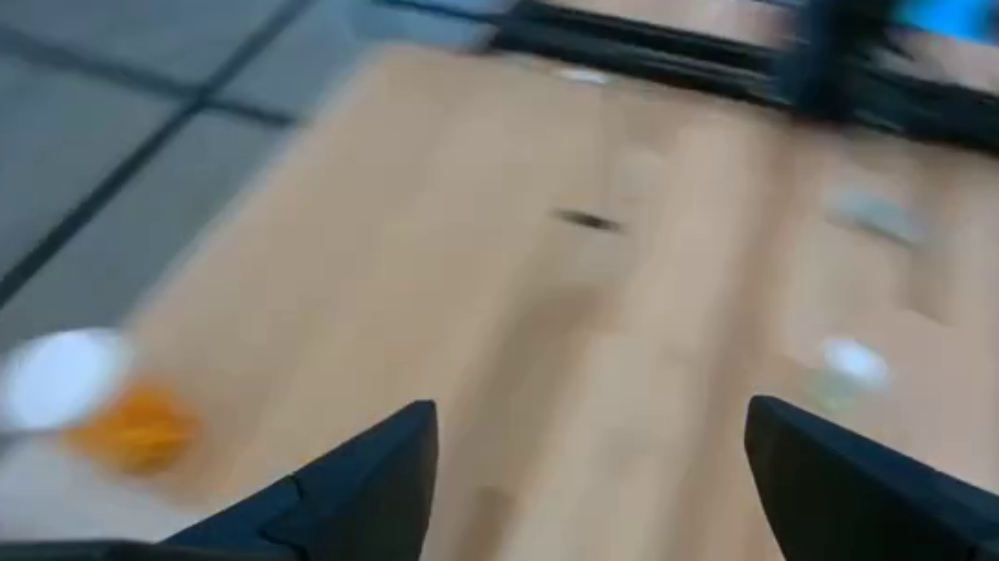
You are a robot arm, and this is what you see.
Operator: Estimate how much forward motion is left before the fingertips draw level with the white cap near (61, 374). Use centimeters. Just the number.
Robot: 12.0
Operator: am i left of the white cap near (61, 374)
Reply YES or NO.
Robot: NO
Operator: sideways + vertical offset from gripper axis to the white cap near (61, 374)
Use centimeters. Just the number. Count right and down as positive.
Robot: (-20.4, 4.6)
